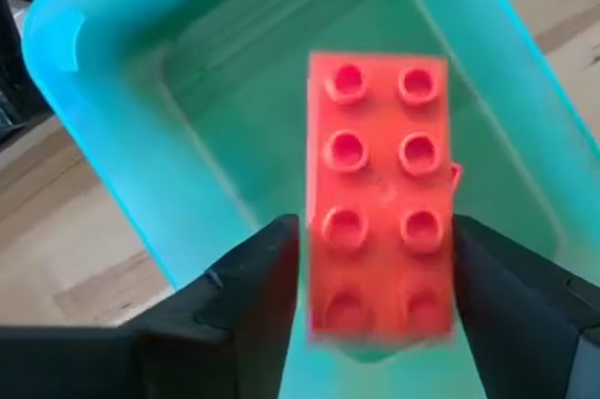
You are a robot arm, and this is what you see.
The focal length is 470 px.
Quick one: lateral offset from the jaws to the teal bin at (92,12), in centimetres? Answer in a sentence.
I need to move sideways to line up with the teal bin at (92,12), and the move is 9.2 centimetres to the left.
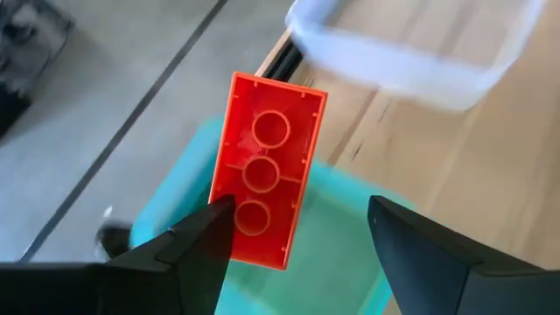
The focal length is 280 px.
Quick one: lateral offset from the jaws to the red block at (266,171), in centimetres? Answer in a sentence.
I need to move sideways to line up with the red block at (266,171), and the move is 1.6 centimetres to the left.
